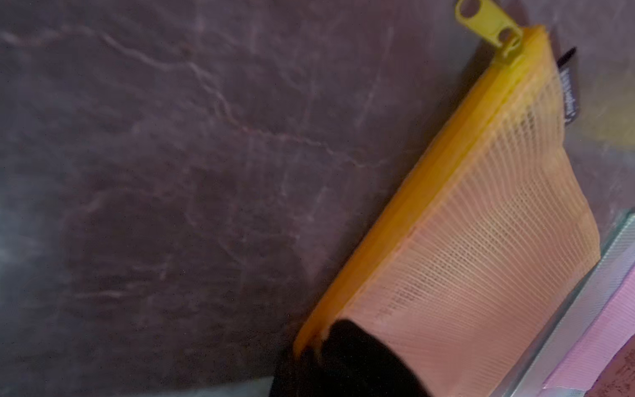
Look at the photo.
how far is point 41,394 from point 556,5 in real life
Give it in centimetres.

around 16.7cm

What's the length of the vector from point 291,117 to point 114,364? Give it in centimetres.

around 6.7cm

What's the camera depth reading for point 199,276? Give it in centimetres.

around 6.5cm

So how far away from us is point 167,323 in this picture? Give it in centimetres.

around 6.5cm

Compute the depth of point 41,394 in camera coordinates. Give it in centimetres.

around 5.6cm

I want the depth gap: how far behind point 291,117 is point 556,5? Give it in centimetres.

around 3.0cm

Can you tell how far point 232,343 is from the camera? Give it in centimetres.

around 7.8cm

